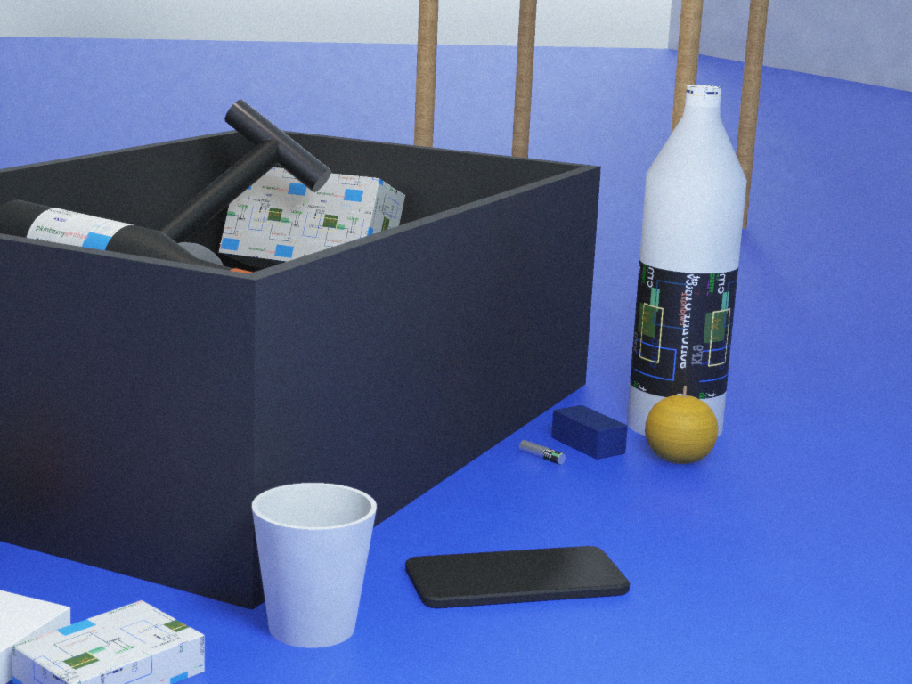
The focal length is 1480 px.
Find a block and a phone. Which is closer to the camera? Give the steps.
Block: at (589, 432), depth ≈ 127.2 cm
Phone: at (515, 576), depth ≈ 101.0 cm
Compare the depths: 101.0 < 127.2
Closer: phone
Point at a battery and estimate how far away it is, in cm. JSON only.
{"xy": [542, 452], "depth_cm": 125.9}
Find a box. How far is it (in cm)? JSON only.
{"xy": [305, 216], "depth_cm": 146.5}
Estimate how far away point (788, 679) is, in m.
0.903
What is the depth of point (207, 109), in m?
3.537
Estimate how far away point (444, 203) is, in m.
1.495
